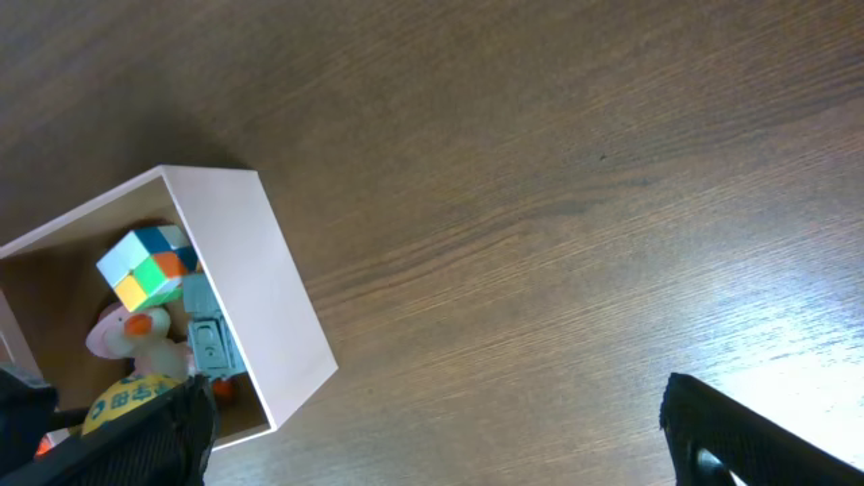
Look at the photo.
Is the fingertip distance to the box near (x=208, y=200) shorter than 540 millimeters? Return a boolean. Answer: True
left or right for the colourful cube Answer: Left.
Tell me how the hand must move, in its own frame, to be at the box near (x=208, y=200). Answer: 152 millimeters left, 27 millimeters down, 210 millimeters forward.
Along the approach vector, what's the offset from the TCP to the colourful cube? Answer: About 234 millimeters.
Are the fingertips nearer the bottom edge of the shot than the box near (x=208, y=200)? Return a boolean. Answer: True.
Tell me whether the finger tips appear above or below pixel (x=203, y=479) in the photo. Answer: Above.
